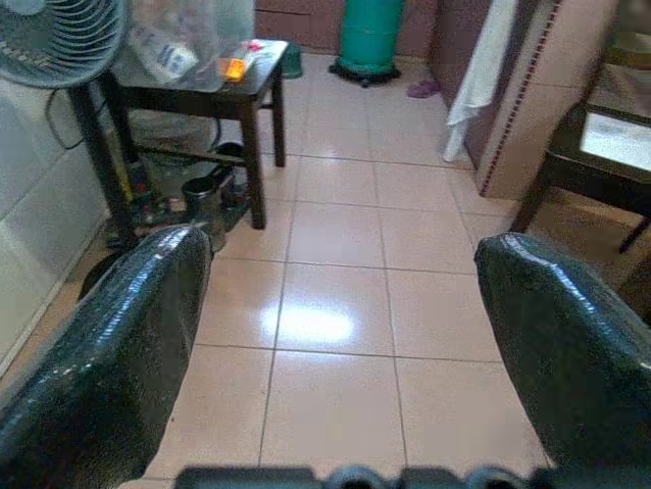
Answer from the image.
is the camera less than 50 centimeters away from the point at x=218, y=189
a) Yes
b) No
b) No
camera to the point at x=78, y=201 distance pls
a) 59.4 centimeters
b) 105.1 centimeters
b) 105.1 centimeters
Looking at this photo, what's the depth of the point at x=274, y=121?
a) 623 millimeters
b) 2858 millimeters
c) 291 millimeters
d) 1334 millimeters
d) 1334 millimeters
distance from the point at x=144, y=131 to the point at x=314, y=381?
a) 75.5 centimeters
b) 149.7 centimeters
a) 75.5 centimeters
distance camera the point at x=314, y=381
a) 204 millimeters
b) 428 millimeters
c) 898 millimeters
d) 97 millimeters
c) 898 millimeters
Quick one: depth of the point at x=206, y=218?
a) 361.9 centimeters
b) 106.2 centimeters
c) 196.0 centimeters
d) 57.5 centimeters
b) 106.2 centimeters
